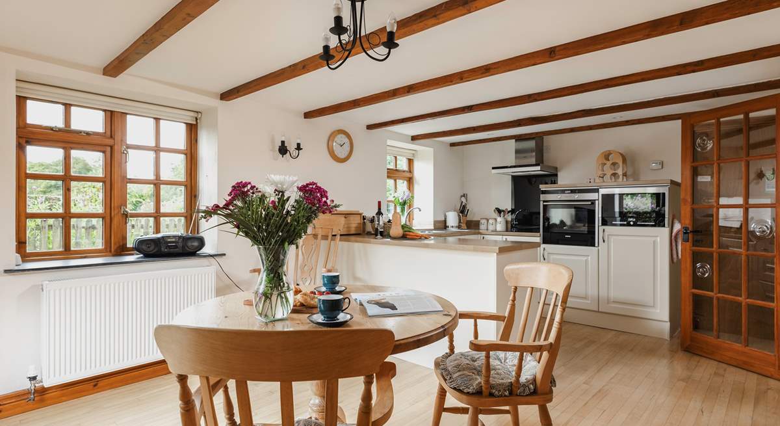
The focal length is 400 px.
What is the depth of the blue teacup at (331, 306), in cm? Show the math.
Edge pixels: (317, 303), (350, 303)
True size ≈ 11.2 cm
Size in pixels = 350 − 317 = 33 px
Distance = focal length × true size / size in pixels = 400 × 11.2 / 33 = 135.8 cm
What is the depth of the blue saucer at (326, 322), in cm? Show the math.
Edge pixels: (307, 318), (353, 317)
True size ≈ 15.6 cm
Size in pixels = √((353 − 307)² + (318 − 317)²) = 46 px
Distance = focal length × true size / size in pixels = 400 × 15.6 / 46 = 135.7 cm
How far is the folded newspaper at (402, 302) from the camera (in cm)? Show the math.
Edge pixels: (352, 294), (442, 310)
True size ≈ 37.9 cm
Size in pixels = √((442 − 352)² + (310 − 294)²) = 91 px
Distance = focal length × true size / size in pixels = 400 × 37.9 / 91 = 166.6 cm
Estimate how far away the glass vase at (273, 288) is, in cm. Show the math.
Edge pixels: (271, 246), (274, 321)
True size ≈ 26.2 cm
Size in pixels = √((274 − 271)² + (321 − 246)²) = 75 px
Distance = focal length × true size / size in pixels = 400 × 26.2 / 75 = 139.7 cm
